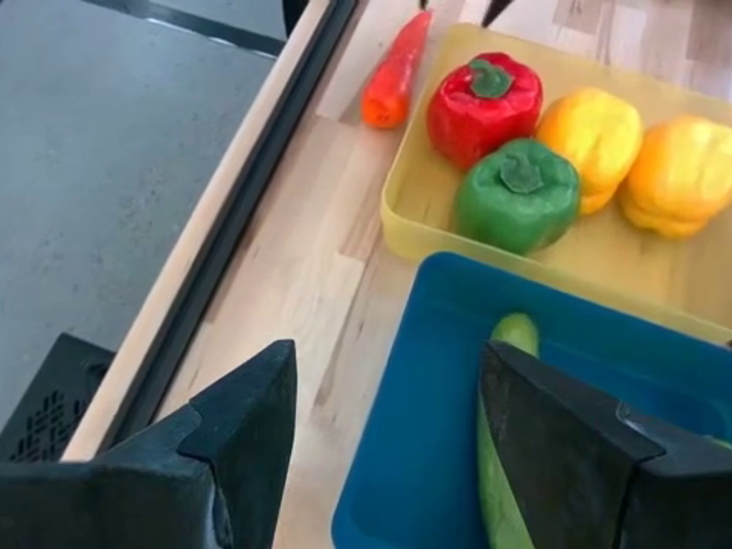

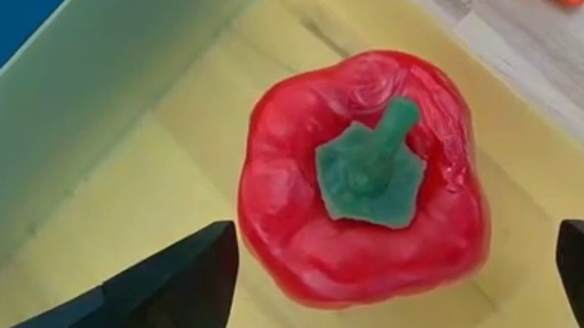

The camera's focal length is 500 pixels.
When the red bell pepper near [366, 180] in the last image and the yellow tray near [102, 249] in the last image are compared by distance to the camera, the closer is the red bell pepper.
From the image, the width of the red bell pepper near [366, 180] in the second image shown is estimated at 6.4 centimeters.
